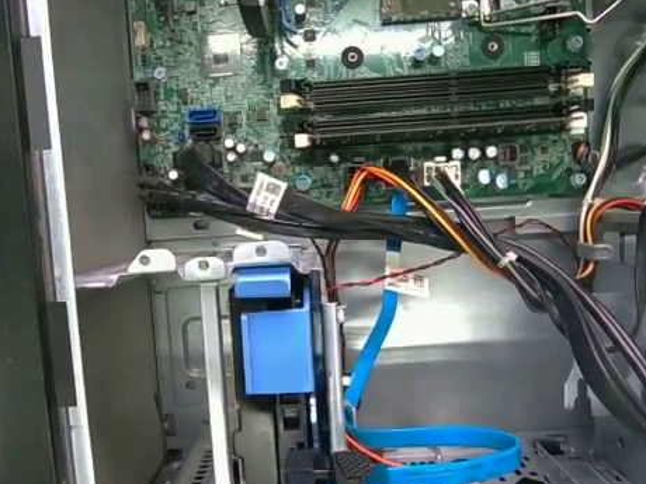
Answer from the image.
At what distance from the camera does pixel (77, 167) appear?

roughly 21.9 centimetres

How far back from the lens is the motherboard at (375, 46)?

roughly 31.0 centimetres

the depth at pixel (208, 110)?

roughly 30.3 centimetres

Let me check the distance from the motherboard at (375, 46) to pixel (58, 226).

roughly 21.0 centimetres

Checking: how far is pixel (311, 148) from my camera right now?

roughly 30.8 centimetres

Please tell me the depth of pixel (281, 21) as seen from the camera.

roughly 30.2 centimetres

